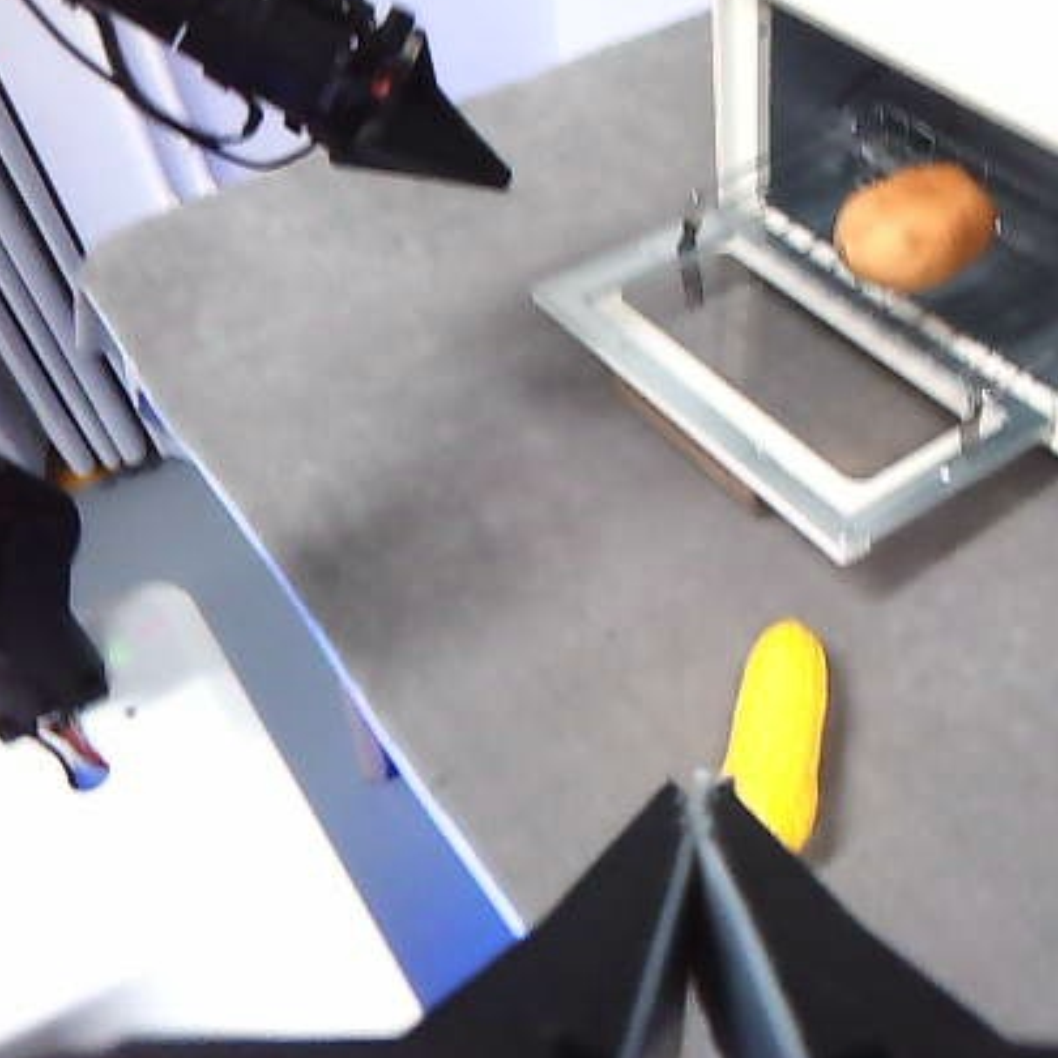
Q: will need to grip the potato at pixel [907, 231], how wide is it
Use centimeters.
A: 8.2cm wide.
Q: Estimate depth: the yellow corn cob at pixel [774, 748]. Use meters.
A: Depth: 0.532m.
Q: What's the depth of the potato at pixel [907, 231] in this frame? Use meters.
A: About 0.616m.
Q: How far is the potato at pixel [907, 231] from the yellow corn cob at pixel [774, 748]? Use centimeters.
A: They're about 28.2cm apart.
